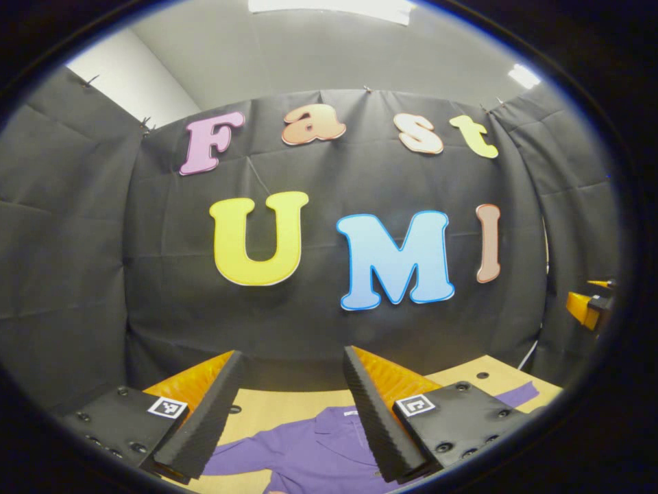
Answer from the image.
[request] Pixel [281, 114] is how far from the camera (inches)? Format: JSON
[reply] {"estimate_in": 32.9}
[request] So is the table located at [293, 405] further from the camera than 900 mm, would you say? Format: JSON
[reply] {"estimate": false}
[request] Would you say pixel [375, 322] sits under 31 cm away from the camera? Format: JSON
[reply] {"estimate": false}
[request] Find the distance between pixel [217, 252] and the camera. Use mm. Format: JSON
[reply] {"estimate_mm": 718}
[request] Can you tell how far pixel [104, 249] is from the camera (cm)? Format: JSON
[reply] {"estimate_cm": 59.1}
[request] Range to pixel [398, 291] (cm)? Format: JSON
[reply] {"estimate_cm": 66.8}
